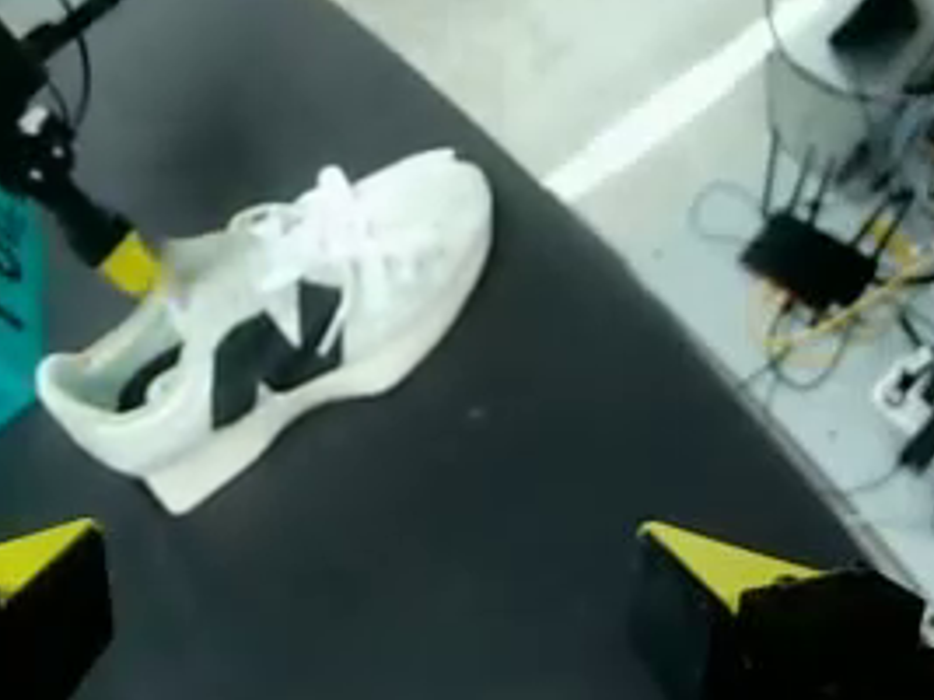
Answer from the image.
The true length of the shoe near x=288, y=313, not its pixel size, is 0.274 meters.
